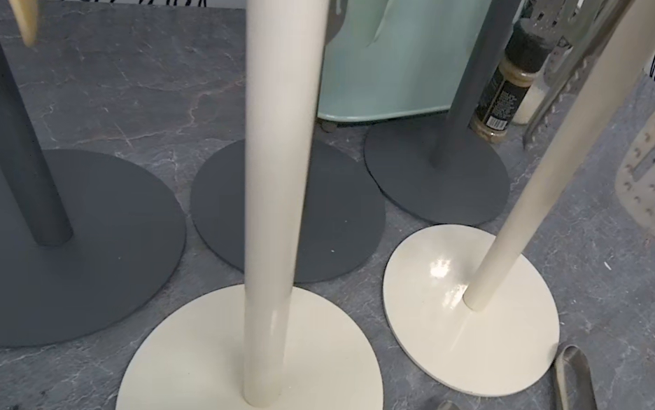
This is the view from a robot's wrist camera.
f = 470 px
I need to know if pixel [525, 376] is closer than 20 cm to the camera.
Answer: no
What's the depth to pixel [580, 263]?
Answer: 37.5 cm
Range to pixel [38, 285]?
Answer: 30.7 cm
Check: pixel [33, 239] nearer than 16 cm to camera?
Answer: no
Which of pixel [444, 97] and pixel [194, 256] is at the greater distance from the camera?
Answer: pixel [444, 97]
